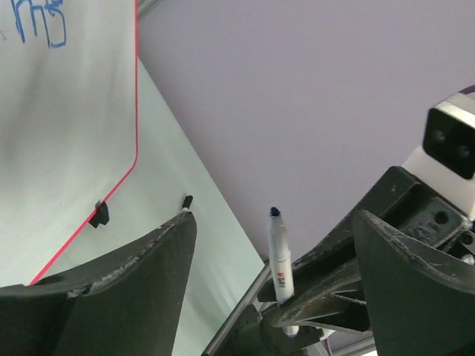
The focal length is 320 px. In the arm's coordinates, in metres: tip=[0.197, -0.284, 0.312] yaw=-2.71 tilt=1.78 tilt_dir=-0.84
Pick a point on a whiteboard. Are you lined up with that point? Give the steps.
Whiteboard: pixel (47, 50)
Where the gripper would land if lowered straight down: left of the image
Offset right in the image ≈ -0.158 m, after correcting for the viewing angle (in raw pixels, the point is right of the landing spot)
Offset up in the image ≈ 0.172 m
Image right, in the arm's axes = (cos(yaw), sin(yaw)) = (cos(-2.71), sin(-2.71)) = (-0.908, -0.418)
Image up, in the arm's axes = (-sin(yaw), cos(yaw)) = (0.418, -0.908)
Move = offset right × image right + offset up × image up = -0.158 × (-0.908, -0.418) + 0.172 × (0.418, -0.908) = (0.215, -0.090) m
New position = tip + move = (0.197, -0.284) + (0.215, -0.090) = (0.412, -0.374) m
Distance to move = √(0.215² + (-0.090)²) = 0.233 m
Lined up (within 0.02 m)? 0.233 ≥ 0.02, so no
